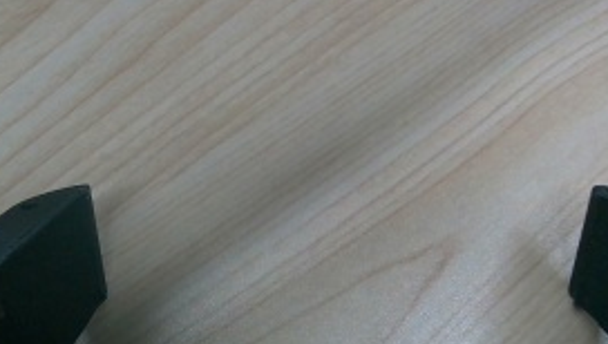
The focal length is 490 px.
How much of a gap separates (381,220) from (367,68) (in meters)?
0.048

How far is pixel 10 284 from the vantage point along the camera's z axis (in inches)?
2.58

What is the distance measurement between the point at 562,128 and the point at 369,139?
0.055 m

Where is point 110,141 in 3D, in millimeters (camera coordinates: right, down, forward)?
(-54, -8, 135)

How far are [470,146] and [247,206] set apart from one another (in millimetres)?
64

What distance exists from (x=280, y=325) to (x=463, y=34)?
104 mm

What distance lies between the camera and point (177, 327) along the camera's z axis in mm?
114

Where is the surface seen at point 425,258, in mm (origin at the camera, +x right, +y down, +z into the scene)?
(31, 22, 122)

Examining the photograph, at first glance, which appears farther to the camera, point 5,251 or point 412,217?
point 412,217

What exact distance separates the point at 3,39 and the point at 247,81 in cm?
7.7

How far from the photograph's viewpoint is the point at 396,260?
12.2 cm

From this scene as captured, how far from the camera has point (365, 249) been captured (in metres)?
0.123

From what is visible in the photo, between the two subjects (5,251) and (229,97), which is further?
(229,97)

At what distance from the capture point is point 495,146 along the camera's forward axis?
136 millimetres

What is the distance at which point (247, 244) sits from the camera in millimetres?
123

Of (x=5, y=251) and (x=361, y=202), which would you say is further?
(x=361, y=202)

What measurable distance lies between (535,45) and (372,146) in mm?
63

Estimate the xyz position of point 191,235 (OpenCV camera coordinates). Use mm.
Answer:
(-29, 16, 124)

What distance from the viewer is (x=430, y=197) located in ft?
0.424

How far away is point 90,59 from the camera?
147mm

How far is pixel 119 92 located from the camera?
0.142m
